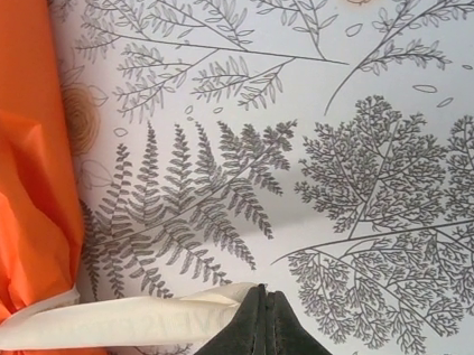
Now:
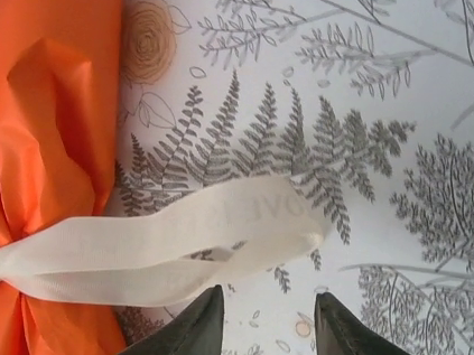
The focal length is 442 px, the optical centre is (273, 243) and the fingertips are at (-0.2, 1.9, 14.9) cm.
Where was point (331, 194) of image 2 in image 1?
[247, 199]
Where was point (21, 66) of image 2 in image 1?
out of view
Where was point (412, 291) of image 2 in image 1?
[336, 264]
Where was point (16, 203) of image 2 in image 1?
out of view
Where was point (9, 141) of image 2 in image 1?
out of view
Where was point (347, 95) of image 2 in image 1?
[238, 114]
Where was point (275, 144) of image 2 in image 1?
[193, 171]
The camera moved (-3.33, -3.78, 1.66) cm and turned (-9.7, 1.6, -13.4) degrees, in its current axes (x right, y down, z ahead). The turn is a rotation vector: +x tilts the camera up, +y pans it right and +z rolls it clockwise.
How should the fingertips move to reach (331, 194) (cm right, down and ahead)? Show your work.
Match in image 1: (247, 199)
Lens distortion: small
Without the rotation = (247, 199) rotated by (9.7, -1.6, 13.4) degrees = (254, 115)
Parallax in y = 115 - 194 = -79 px
Pixels from centre = 115 - 243 = -128 px
Depth = (focal length * move down - pixels from centre * move ahead) / parallax = (442 * (-3.78) - (-128) * 1.66) / (-79) = (-1670.76 - (-212.48)) / (-79) = -1458.28 / (-79) = 18.5 cm
Right of the camera = (x - centre x) * depth / focal length = (331 - 273) * 18.5 / 442 = 2.4 cm
Down from the camera = (y - centre y) * depth / focal length = (194 - 243) * 18.5 / 442 = -2.1 cm
Offset = (right, down, depth) - fingertips = (2.4, -2.1, 18.5) - (-0.2, 1.9, 14.9) = (2.6, -4.0, 3.6) cm
Would the fingertips close on that exact spot? no
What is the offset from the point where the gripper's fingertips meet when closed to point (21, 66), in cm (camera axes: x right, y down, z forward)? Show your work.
Match in image 1: out of view, so can't triangulate
Estimated depth ≈ 16.8 cm
Right of the camera = (x - centre x) * depth / focal length = (21 - 273) * 16.8 / 442 = -9.6 cm
Down from the camera = (y - centre y) * depth / focal length = (66 - 243) * 16.8 / 442 = -6.7 cm
Offset = (right, down, depth) - fingertips = (-9.6, -6.7, 16.8) - (-0.2, 1.9, 14.9) = (-9.4, -8.6, 1.9) cm
Would the fingertips close on that exact spot? no
